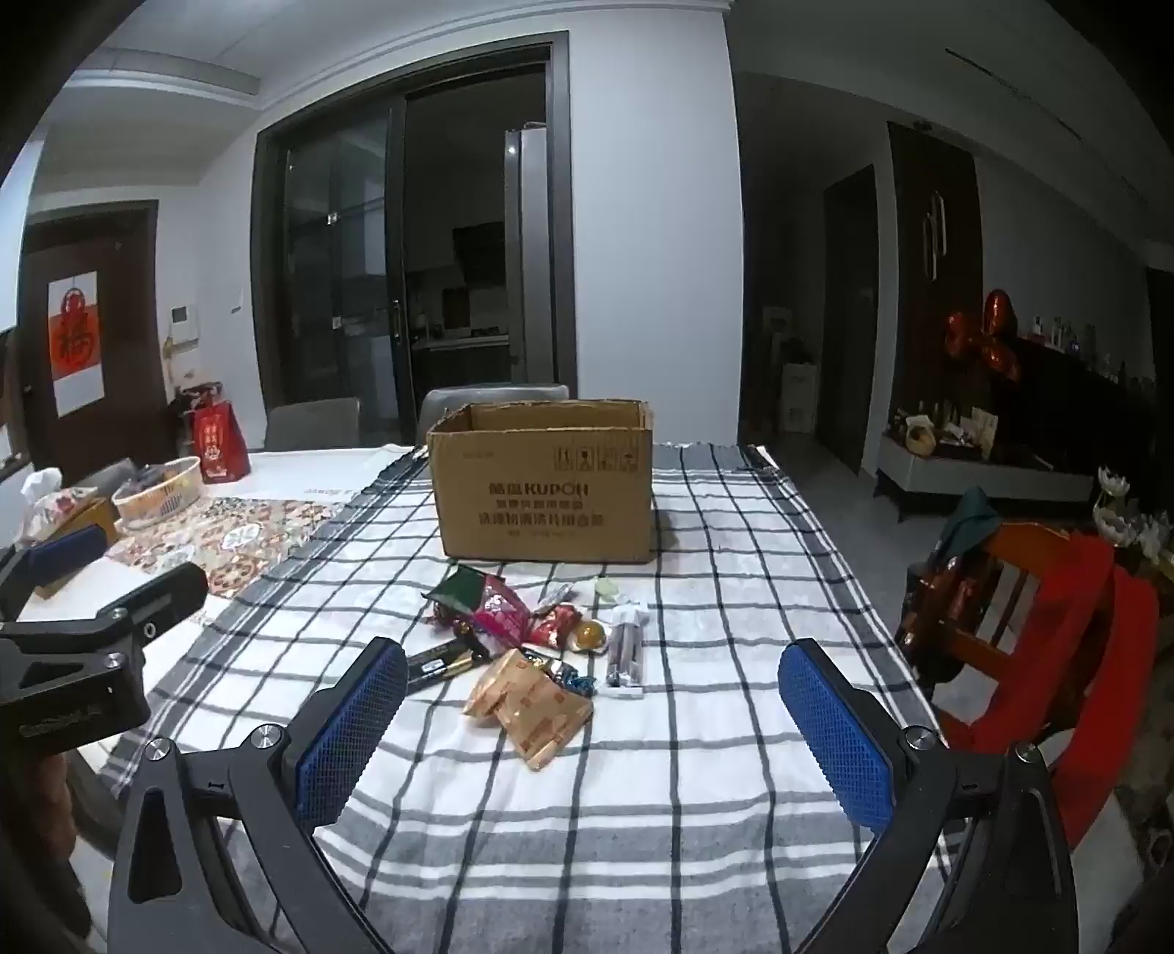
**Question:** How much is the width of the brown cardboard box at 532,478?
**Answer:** 22.7 centimetres

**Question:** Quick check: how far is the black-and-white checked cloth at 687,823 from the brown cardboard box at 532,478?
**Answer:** 33.9 centimetres

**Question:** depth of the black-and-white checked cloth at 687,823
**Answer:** 21.9 centimetres

